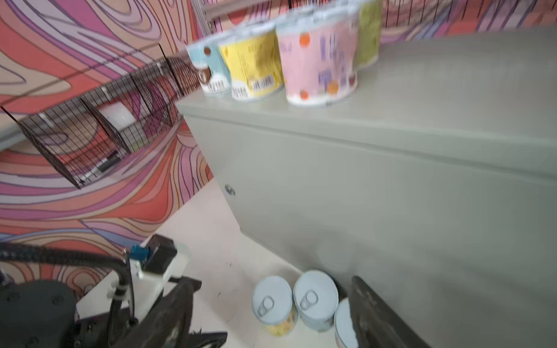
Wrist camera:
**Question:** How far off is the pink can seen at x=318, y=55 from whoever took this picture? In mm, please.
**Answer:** 179 millimeters.

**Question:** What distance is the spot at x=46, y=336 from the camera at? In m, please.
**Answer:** 0.141 meters.

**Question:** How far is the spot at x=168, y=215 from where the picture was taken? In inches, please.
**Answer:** 28.4 inches.

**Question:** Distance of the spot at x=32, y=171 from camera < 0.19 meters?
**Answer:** No.

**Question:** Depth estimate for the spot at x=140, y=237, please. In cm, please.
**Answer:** 66.1 centimeters.

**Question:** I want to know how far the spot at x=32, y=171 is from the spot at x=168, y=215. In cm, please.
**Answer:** 36.2 centimeters.

